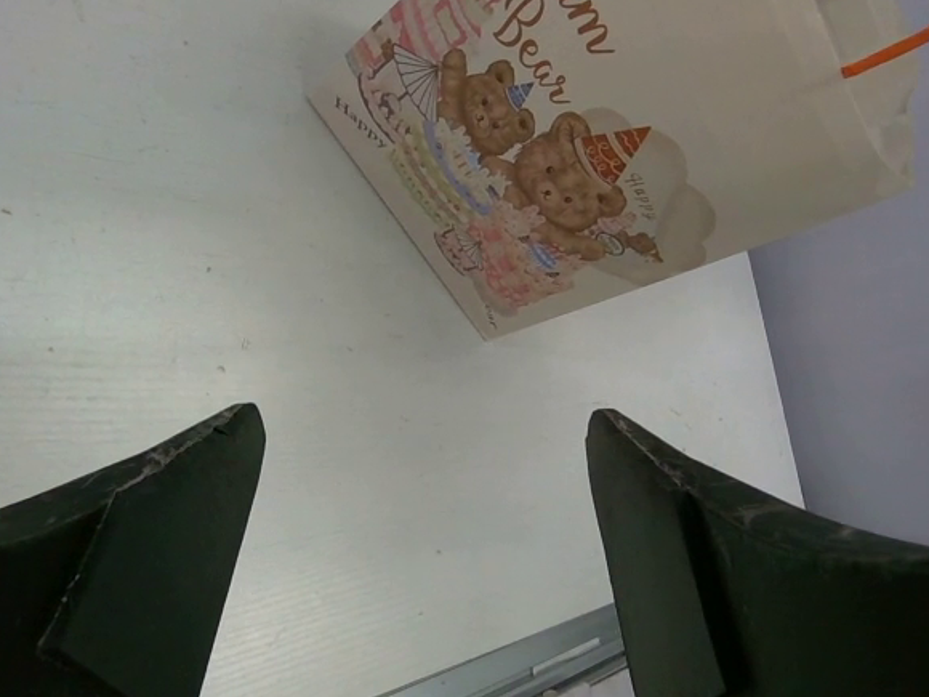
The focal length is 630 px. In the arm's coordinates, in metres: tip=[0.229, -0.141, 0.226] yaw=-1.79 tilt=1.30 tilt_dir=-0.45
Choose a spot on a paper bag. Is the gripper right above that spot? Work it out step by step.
Paper bag: pixel (579, 132)
Going straight down, the gripper lands at: (159, 494)
Offset right in the picture ≈ 0.122 m
Offset up in the picture ≈ 0.169 m
Picture right, in the arm's axes = (cos(yaw), sin(yaw)) = (cos(-1.79), sin(-1.79)) = (-0.217, -0.976)
Picture up, in the arm's axes = (-sin(yaw), cos(yaw)) = (0.976, -0.217)
Move = offset right * picture right + offset up * picture up = 0.122 * (-0.217, -0.976) + 0.169 * (0.976, -0.217) = (0.138, -0.156) m
Goal = tip + move = (0.229, -0.141) + (0.138, -0.156) = (0.367, -0.297) m
Length of the move = sqrt(0.138^2 + (-0.156)^2) = 0.208 m
Lined up (within 0.02 m)? 0.208 >= 0.02, so no
